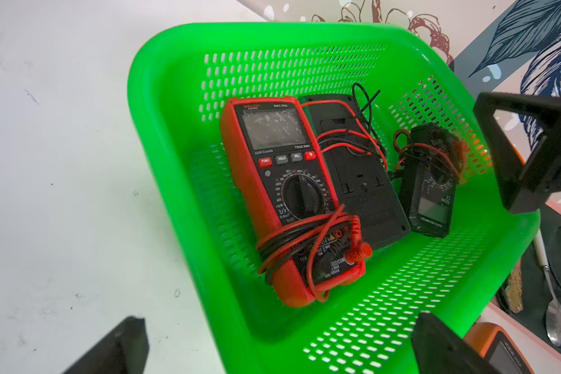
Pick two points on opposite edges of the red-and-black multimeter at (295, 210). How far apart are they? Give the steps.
Real span ≈ 16.4 cm
Opposite edges: (250, 98), (327, 290)
Span in the image = √((327 − 250)² + (290 − 98)²) = 207 px
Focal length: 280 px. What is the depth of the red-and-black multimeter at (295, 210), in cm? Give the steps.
Depth = focal length × real span / span in the image = 280 × 16.4 / 207 = 22.2 cm
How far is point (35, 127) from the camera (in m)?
0.227
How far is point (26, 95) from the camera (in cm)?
23.5
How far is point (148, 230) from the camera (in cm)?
22.7
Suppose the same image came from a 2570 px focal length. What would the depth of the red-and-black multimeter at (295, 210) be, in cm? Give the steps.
Depth = focal length × real span / span in the image = 2570 × 16.4 / 207 = 203.6 cm
